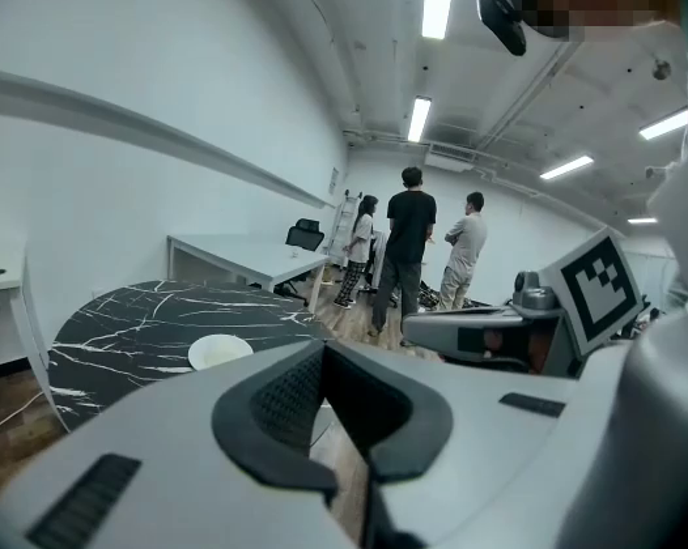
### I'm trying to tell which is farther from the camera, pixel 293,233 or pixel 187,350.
pixel 293,233

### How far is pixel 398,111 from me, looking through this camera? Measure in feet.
9.4

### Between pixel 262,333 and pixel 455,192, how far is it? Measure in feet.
16.4

